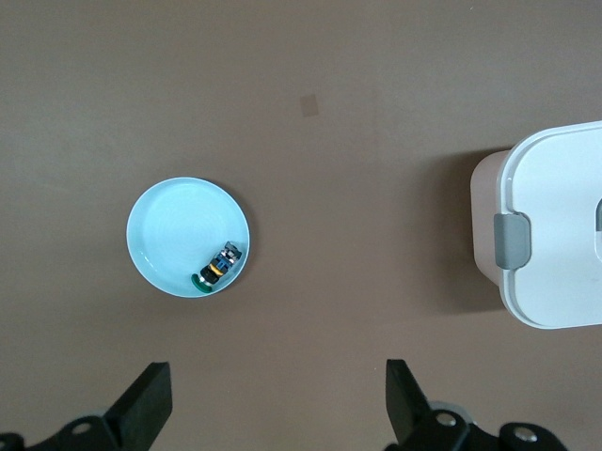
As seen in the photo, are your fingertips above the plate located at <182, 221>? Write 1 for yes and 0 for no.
0.
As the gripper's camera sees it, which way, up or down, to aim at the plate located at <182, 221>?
It's up.
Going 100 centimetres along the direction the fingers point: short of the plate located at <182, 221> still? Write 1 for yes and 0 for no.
0
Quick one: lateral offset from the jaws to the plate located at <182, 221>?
Estimate: 17.6 centimetres to the left.
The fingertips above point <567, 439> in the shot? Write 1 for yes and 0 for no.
1.
